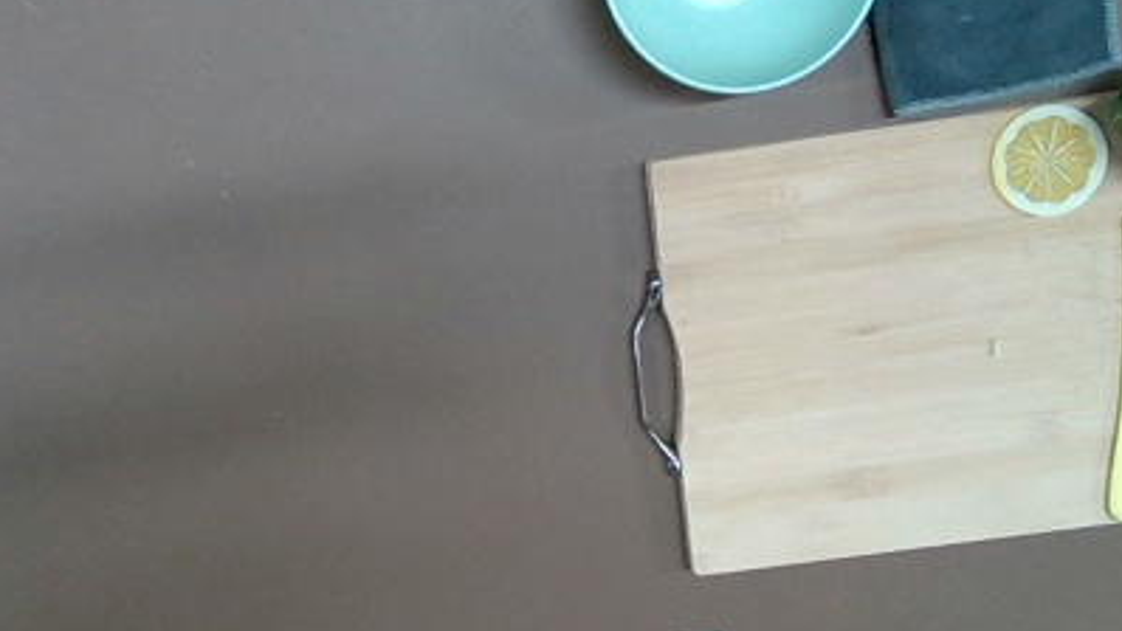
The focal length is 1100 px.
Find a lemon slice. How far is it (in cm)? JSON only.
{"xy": [1050, 161], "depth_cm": 56.0}
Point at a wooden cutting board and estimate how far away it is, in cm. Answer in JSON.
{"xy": [900, 345], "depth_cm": 58.4}
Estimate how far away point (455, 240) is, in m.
0.589
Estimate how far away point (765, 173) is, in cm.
56.9
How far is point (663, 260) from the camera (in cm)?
57.9
